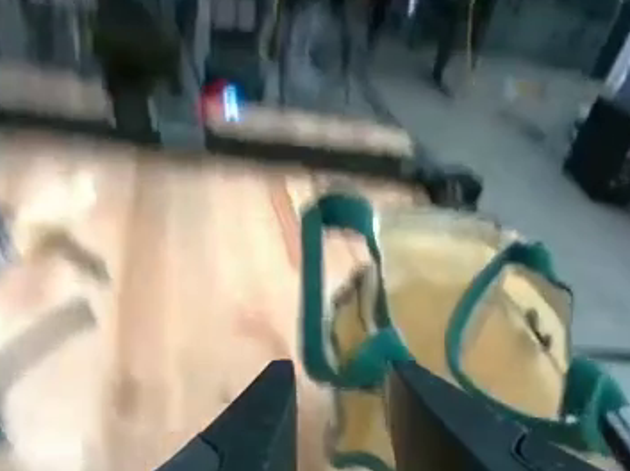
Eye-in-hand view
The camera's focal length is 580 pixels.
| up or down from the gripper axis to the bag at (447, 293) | Down. |
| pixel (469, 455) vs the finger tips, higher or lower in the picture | Lower. |
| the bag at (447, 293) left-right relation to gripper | Right. |
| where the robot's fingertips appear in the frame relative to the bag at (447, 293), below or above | Below. |
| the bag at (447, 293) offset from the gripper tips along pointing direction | 0.194 metres. |
